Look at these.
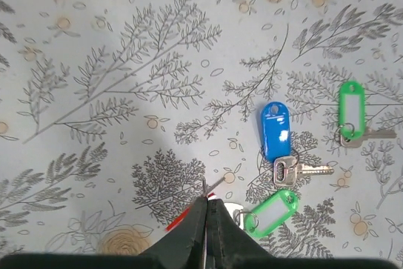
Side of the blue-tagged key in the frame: right.
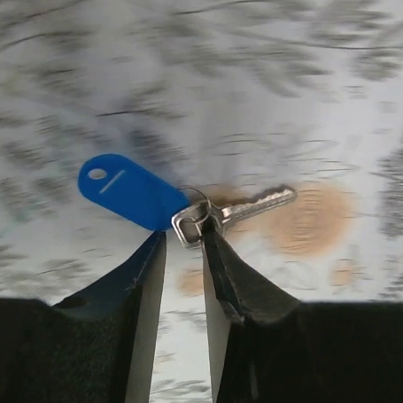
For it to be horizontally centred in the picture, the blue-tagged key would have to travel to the right.
